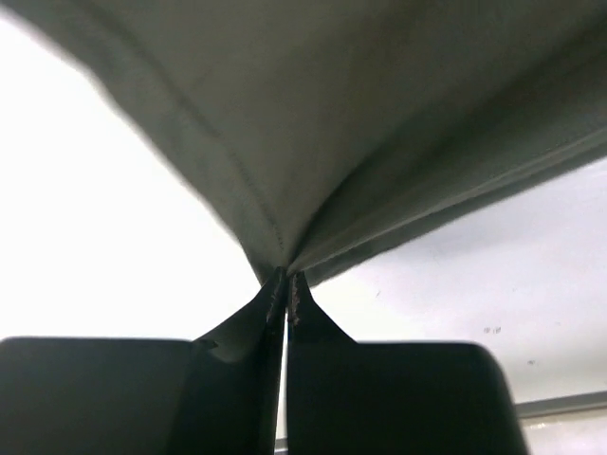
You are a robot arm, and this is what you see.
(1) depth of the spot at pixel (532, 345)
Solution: about 21.0 centimeters
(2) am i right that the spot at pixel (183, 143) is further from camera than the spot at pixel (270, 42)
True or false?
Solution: true
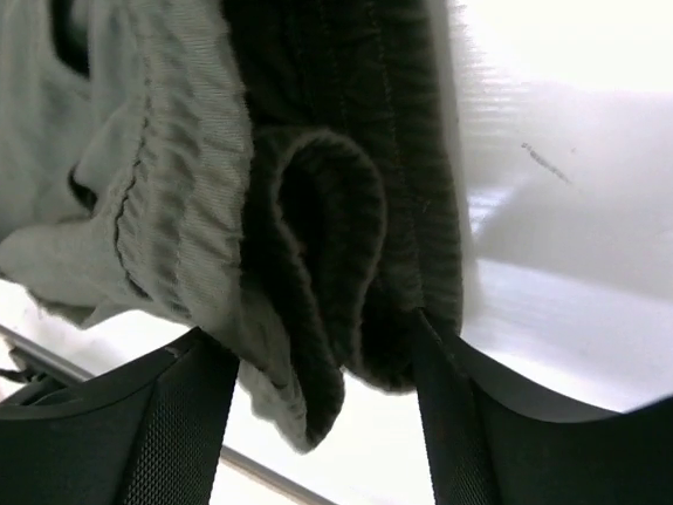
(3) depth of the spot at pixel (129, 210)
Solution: about 12.9 centimeters
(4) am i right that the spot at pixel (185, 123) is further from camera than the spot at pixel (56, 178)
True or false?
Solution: false
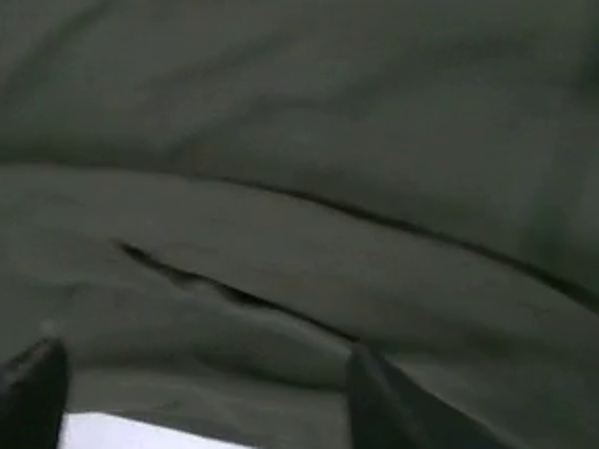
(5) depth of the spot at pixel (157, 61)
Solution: about 30.8 centimeters
